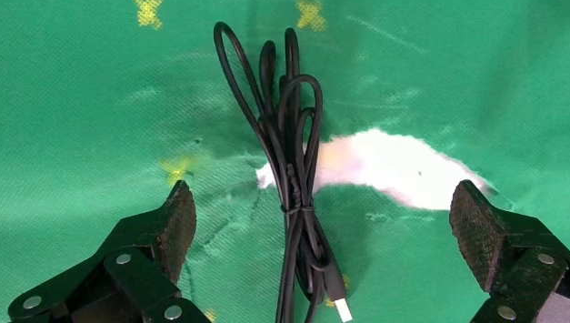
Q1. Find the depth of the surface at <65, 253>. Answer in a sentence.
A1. The distance between the lens and the surface at <65, 253> is 17.6 centimetres.

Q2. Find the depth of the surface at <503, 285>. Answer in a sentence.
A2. The distance between the lens and the surface at <503, 285> is 8.7 centimetres.

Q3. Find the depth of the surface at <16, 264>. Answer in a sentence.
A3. The distance between the lens and the surface at <16, 264> is 17.6 centimetres.

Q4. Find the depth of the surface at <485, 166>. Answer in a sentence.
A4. The distance between the lens and the surface at <485, 166> is 17.9 centimetres.

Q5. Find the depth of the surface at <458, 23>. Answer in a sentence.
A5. The distance between the lens and the surface at <458, 23> is 17.2 centimetres.

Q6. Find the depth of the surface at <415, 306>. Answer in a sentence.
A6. The distance between the lens and the surface at <415, 306> is 18.6 centimetres.

